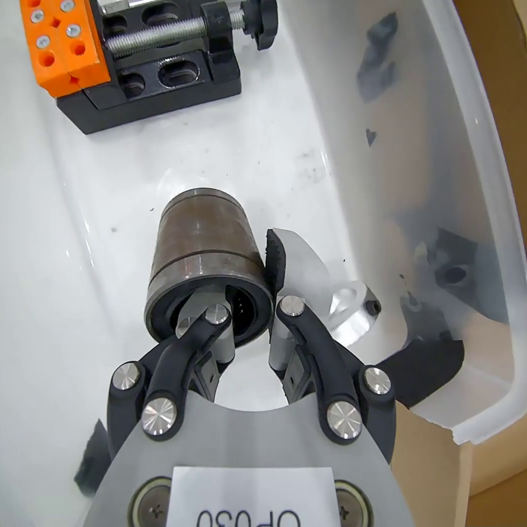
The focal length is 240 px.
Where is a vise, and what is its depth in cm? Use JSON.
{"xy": [121, 64], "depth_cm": 12.7}
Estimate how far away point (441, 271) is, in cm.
11.2
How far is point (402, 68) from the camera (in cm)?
9.5
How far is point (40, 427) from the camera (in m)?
0.15
